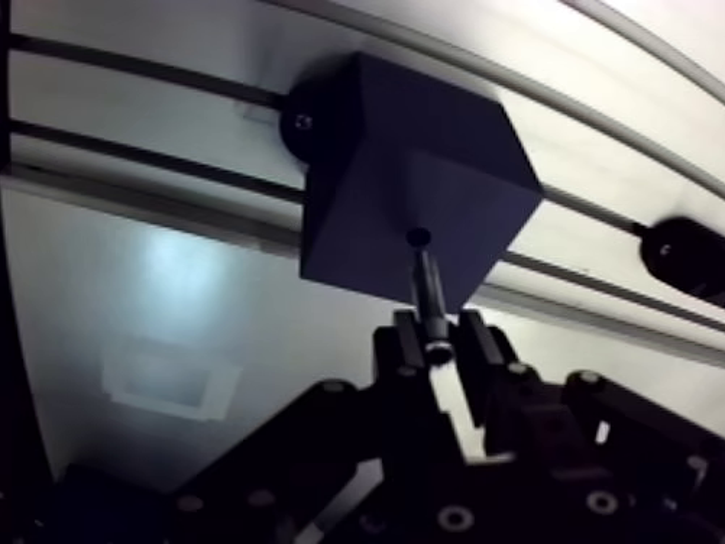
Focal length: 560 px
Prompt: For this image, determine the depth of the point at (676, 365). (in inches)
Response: Roughly 15.6 inches.

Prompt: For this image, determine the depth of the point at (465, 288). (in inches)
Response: Roughly 9.3 inches.

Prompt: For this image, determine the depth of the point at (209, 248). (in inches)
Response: Roughly 11.6 inches.

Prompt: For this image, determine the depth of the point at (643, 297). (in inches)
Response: Roughly 14.2 inches.

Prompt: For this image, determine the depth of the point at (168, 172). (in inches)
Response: Roughly 10.7 inches.

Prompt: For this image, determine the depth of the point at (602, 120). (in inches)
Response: Roughly 10.3 inches.

